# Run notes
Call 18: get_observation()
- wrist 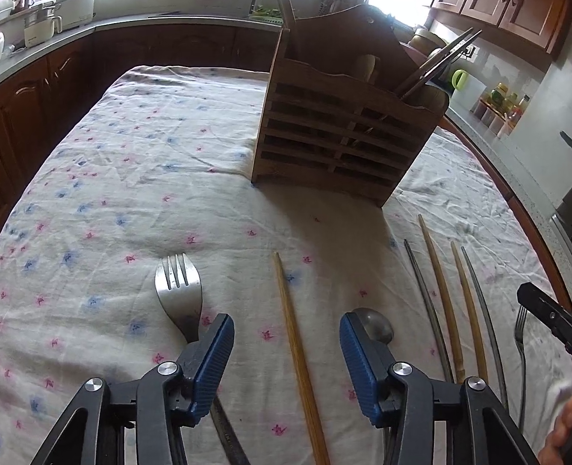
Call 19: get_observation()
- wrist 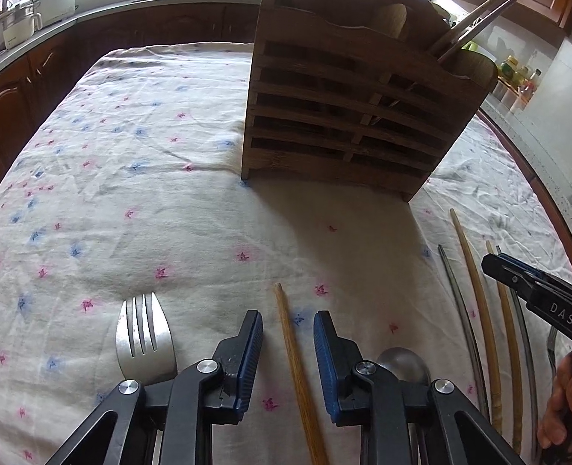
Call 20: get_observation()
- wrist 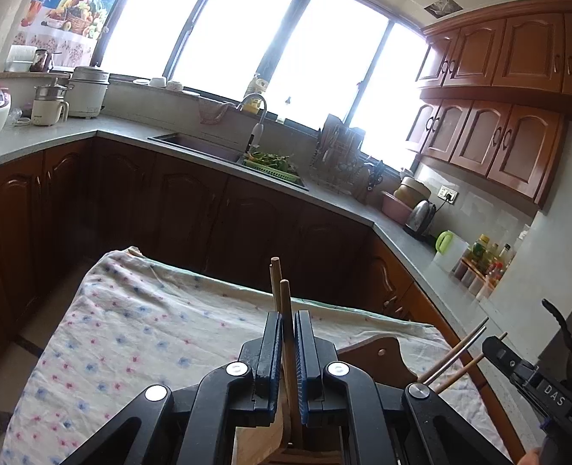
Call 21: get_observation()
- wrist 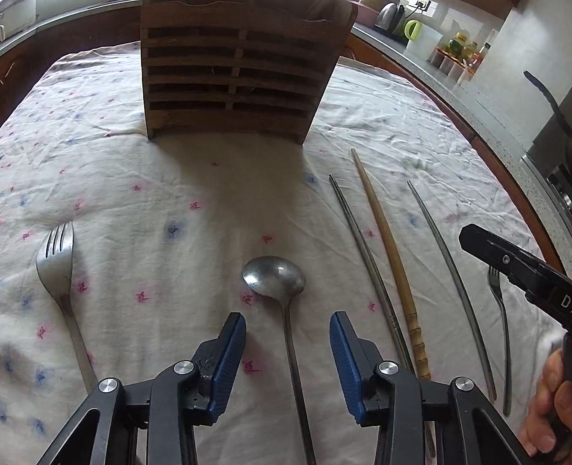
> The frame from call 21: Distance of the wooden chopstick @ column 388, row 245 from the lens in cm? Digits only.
18.5
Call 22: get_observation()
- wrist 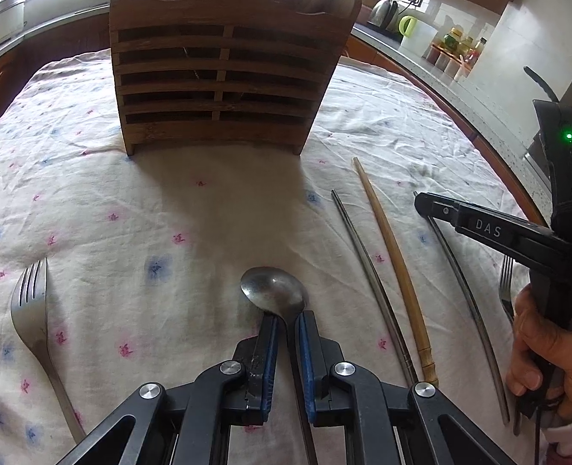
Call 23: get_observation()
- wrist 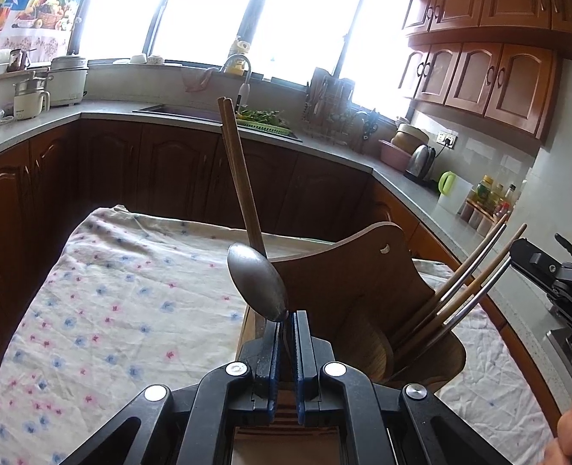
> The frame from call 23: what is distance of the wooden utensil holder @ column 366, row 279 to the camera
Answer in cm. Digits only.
16.2
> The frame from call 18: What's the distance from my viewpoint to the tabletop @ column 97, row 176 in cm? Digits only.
19.7
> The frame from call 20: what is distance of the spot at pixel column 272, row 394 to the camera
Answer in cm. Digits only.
6.8
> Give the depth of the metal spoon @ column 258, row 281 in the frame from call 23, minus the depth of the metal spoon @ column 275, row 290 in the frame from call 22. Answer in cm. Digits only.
-2.4
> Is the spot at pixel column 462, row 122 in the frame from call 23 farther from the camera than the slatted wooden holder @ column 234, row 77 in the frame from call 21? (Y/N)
Y
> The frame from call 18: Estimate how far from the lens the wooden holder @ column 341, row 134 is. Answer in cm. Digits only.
20.4
